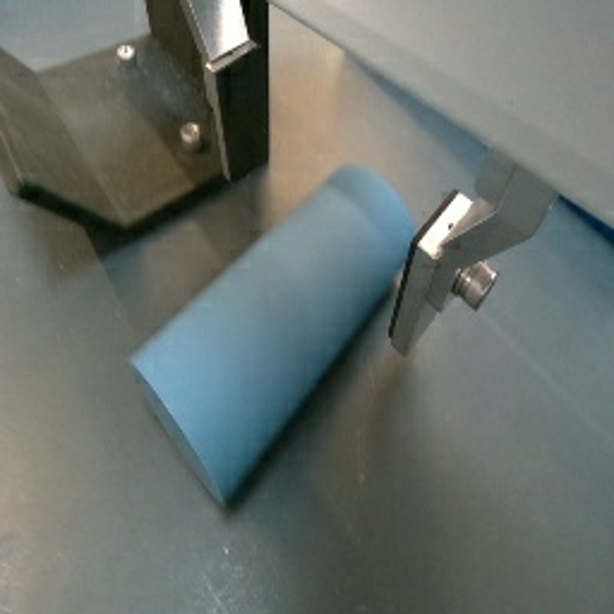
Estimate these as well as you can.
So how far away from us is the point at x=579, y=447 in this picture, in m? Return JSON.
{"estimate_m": 0.128}
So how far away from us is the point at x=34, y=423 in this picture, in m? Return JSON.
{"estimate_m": 0.122}
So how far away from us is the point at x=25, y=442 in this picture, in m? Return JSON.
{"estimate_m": 0.119}
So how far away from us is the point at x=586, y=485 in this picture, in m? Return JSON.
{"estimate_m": 0.122}
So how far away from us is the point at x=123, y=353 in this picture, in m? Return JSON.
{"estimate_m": 0.136}
